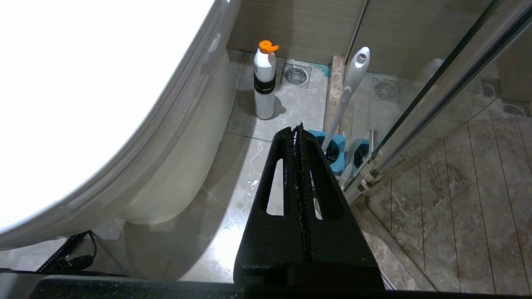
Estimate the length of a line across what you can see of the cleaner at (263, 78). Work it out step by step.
Physical size: about 5.4 cm
Edges: (254, 78), (275, 80)
Size in the image = sqrt((275 - 254)^2 + (80 - 78)^2) = 21 px
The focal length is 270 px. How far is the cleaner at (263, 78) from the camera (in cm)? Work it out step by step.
Distance from the camera = focal length * physical size / size in the image = 270 * 5.4 / 21 = 69.4 cm
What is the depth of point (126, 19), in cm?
39.8
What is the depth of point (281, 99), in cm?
88.3
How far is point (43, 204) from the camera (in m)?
0.284
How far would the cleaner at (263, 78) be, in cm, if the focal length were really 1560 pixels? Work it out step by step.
Distance from the camera = focal length * physical size / size in the image = 1560 * 5.4 / 21 = 401.1 cm
